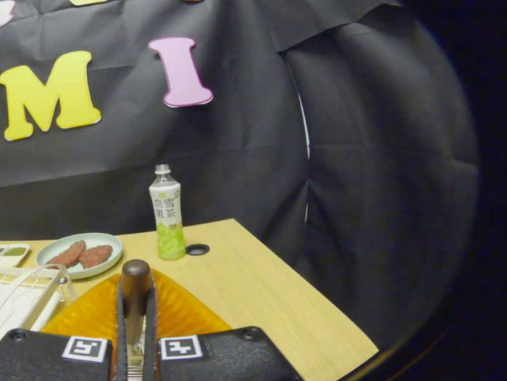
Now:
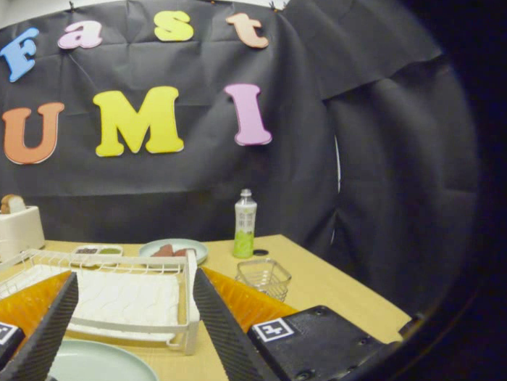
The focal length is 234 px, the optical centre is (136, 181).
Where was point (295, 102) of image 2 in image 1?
[243, 55]
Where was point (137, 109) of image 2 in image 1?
[44, 81]
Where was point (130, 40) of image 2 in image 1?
[43, 11]
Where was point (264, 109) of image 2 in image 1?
[201, 63]
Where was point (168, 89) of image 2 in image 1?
[79, 54]
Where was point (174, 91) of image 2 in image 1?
[87, 55]
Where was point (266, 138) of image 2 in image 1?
[205, 96]
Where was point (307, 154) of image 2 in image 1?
[263, 115]
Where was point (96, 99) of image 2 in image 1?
[1, 77]
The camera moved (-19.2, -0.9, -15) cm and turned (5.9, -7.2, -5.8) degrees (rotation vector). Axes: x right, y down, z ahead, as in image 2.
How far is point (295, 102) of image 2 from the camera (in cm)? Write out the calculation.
Same point in image 1: (243, 55)
Lens distortion: too large to triangulate
Depth ≈ 80.1 cm
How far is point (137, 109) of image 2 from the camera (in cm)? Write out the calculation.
Same point in image 1: (44, 81)
Lens distortion: too large to triangulate
Depth ≈ 91.8 cm
